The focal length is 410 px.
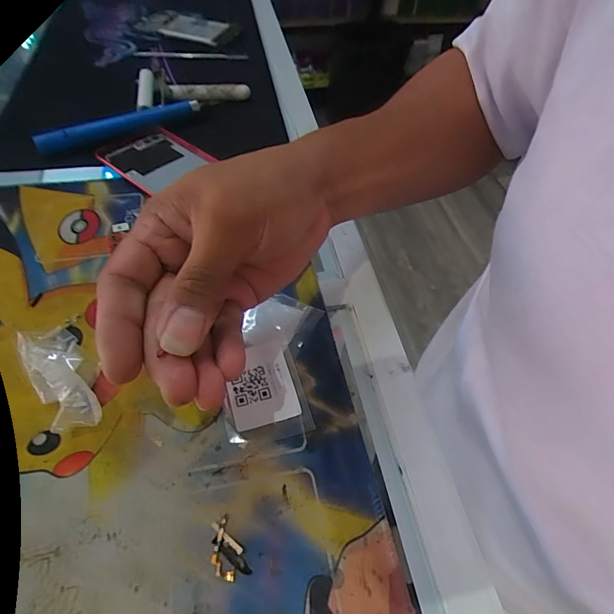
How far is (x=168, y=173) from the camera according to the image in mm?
381

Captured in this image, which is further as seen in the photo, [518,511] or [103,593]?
[518,511]

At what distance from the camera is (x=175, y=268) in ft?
0.65

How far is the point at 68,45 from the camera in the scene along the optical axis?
49.0 centimetres

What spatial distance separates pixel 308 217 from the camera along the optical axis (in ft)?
0.70

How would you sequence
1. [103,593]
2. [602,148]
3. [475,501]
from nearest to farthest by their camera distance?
[602,148] → [103,593] → [475,501]

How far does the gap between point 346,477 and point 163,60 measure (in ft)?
1.78

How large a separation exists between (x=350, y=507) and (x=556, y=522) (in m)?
0.10

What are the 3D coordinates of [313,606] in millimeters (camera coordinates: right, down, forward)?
(3, 140, 189)

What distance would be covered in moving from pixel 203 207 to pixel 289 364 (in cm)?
12.0

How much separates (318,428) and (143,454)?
0.10 m

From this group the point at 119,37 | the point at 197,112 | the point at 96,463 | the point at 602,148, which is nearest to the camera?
the point at 602,148

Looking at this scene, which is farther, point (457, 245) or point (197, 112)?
point (457, 245)

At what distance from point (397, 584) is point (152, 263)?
19.2 cm

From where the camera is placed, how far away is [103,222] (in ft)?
1.09

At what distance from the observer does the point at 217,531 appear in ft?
0.67

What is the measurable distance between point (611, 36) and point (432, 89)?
0.521ft

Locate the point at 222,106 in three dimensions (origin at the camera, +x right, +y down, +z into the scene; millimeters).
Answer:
(-92, -218, 441)

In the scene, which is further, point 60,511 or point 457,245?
point 457,245

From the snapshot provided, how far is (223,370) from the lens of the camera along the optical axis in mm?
180

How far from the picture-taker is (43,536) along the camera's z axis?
0.20 metres

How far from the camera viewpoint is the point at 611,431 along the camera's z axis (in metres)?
0.16

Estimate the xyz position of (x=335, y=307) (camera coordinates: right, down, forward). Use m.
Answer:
(0.021, 0.000, 0.302)
